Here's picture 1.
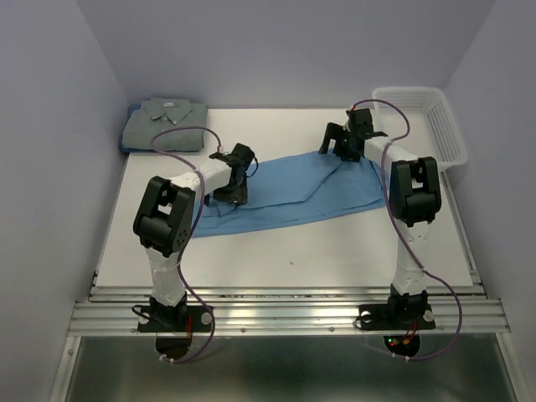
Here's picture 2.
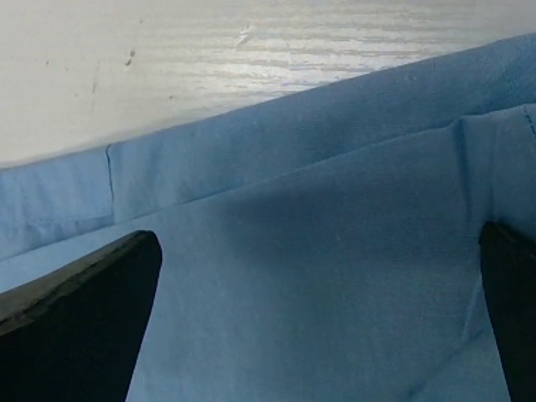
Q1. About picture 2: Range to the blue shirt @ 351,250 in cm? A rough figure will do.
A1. Maybe 17 cm.

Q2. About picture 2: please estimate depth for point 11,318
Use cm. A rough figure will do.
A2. Maybe 9 cm.

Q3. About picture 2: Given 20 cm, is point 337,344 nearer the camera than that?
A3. Yep

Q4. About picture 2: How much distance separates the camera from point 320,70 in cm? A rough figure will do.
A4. Close to 16 cm.

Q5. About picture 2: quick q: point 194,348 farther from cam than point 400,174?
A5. Yep

